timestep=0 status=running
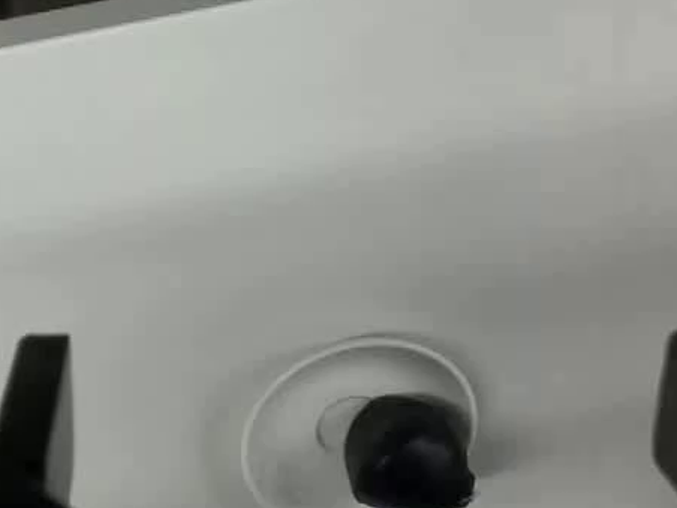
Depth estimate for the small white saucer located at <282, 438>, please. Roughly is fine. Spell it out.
fifty-six centimetres
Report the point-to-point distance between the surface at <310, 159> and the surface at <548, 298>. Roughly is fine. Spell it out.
fifteen centimetres
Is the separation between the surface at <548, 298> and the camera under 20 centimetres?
nope
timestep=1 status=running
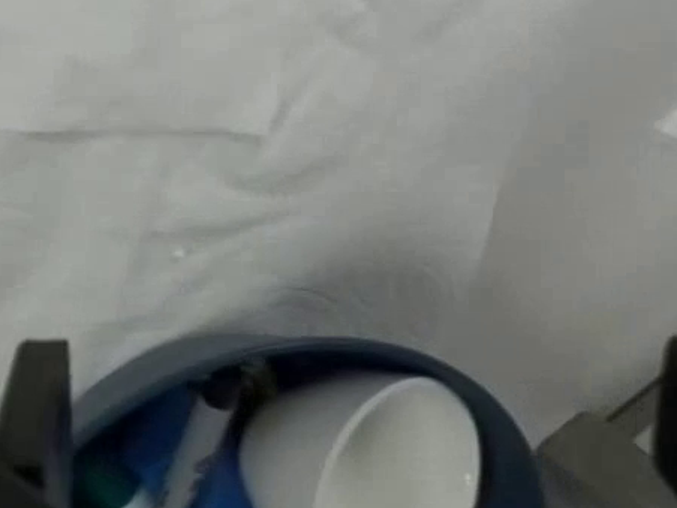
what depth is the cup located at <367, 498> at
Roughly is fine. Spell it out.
thirty centimetres
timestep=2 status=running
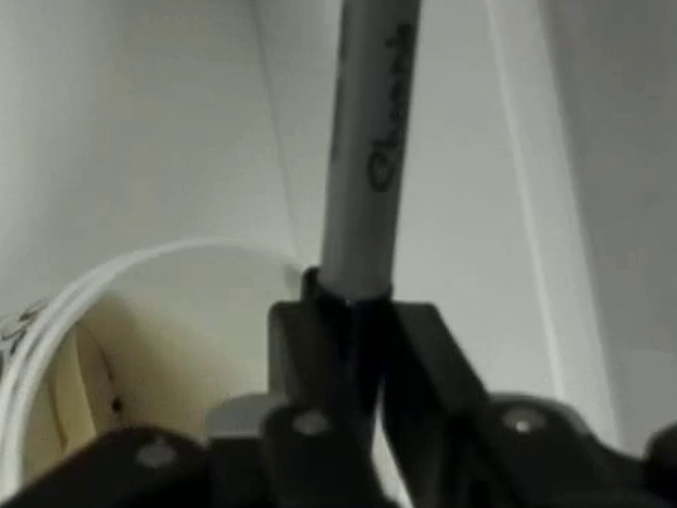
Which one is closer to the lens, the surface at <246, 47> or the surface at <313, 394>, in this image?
the surface at <313, 394>
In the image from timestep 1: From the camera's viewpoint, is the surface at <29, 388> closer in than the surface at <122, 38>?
yep
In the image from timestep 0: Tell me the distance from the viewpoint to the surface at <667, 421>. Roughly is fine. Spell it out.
seventeen centimetres
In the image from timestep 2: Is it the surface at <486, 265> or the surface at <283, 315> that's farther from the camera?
the surface at <486, 265>
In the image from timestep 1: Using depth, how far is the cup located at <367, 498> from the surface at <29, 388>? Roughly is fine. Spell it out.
eighteen centimetres
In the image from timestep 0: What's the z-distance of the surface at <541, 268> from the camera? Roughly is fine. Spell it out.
fifty-five centimetres
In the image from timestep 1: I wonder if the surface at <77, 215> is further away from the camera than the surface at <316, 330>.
nope
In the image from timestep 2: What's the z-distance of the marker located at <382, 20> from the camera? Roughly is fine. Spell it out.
fifteen centimetres
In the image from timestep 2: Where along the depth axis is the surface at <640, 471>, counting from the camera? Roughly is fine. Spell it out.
thirteen centimetres
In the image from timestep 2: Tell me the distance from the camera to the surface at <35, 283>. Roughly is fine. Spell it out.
thirty-one centimetres
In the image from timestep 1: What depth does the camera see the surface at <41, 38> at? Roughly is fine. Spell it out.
twenty-eight centimetres
